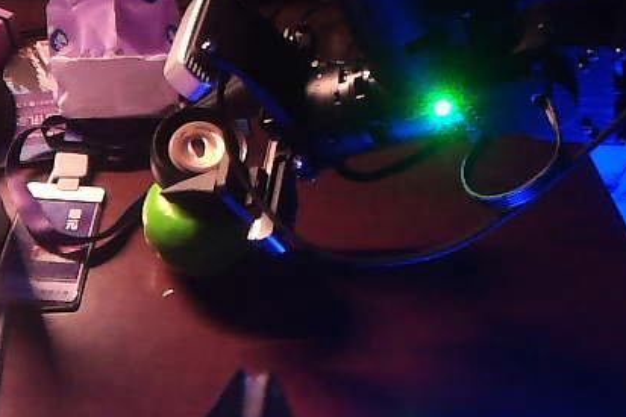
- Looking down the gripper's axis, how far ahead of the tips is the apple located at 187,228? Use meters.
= 0.304
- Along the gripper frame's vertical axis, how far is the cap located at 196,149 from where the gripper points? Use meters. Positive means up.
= -0.168
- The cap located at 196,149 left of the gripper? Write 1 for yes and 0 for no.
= 1
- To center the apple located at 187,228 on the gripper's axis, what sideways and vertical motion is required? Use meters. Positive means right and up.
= (-0.085, -0.219)
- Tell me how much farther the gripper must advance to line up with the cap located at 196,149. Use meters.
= 0.324
